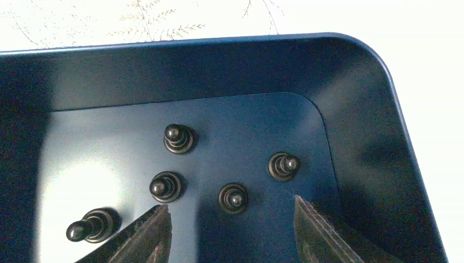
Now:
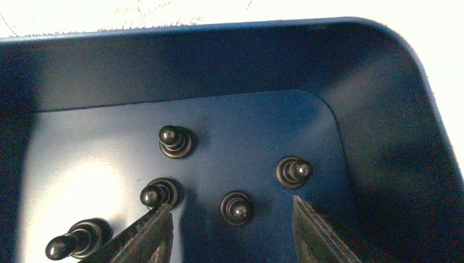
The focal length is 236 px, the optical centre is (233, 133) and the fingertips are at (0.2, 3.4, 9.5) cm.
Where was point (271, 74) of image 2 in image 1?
[265, 79]
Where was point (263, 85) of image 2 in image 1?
[258, 88]
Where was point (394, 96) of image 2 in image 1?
[369, 100]
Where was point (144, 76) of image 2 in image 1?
[150, 81]
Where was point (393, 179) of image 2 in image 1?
[371, 173]
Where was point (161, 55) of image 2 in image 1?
[168, 63]
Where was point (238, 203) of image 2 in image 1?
[234, 193]
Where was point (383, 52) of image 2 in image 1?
[359, 63]
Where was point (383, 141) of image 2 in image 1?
[361, 139]
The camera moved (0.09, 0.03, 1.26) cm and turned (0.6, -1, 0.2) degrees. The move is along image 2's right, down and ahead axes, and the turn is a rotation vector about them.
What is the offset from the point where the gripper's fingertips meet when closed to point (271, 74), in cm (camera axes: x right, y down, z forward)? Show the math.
Same point in image 1: (265, 79)
Lens distortion: small
Corrected for the turn = (265, 79) rotated by (-0.6, 1, -0.2) degrees = (269, 81)
Parallax in y = 81 − 74 = 7 px, too small to triangulate
Depth by eye ≈ 10.3 cm
Right of the camera = (x − centre x) × depth ÷ focal length = (271 − 233) × 10.3 ÷ 236 = 1.7 cm
Down from the camera = (y − centre y) × depth ÷ focal length = (74 − 133) × 10.3 ÷ 236 = -2.6 cm
From the fingertips = (right, down, depth) − fingertips = (1.7, -2.6, 10.3) − (0.2, 3.4, 9.5) = (1.5, -6.0, 0.8) cm
Between the fingers? no
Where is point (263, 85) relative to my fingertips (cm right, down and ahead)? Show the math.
Same point in image 1: (258, 88)
Lens distortion: small
Corrected for the turn = (258, 88) rotated by (-0.6, 1, -0.2) degrees = (262, 90)
Parallax in y = 90 − 85 = 5 px, too small to triangulate
Depth by eye ≈ 11.5 cm
Right of the camera = (x − centre x) × depth ÷ focal length = (263 − 233) × 11.5 ÷ 236 = 1.5 cm
Down from the camera = (y − centre y) × depth ÷ focal length = (85 − 133) × 11.5 ÷ 236 = -2.3 cm
From the fingertips = (right, down, depth) − fingertips = (1.5, -2.3, 11.5) − (0.2, 3.4, 9.5) = (1.3, -5.7, 2.0) cm
Between the fingers? no
